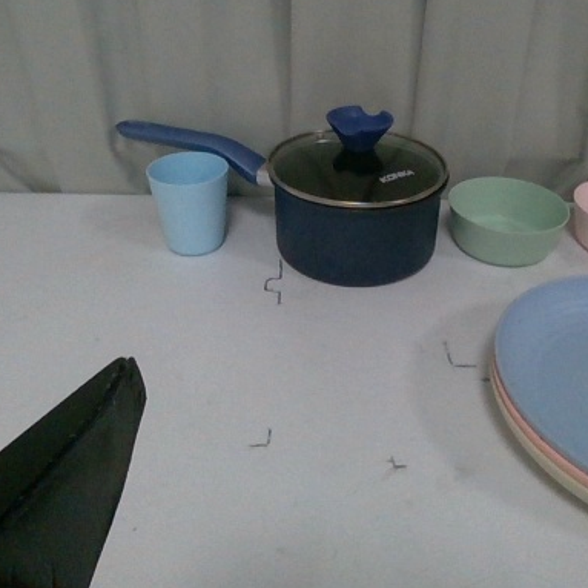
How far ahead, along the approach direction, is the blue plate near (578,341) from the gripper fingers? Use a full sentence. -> The along-axis distance from the fingertips to the blue plate works out to 30.2 cm.
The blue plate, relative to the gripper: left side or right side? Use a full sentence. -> Aligning the TCP with the blue plate requires a shift to the right.
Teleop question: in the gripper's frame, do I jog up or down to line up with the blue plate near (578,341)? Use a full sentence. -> In the gripper's own frame, the vertical direction toward the blue plate near (578,341) is down.
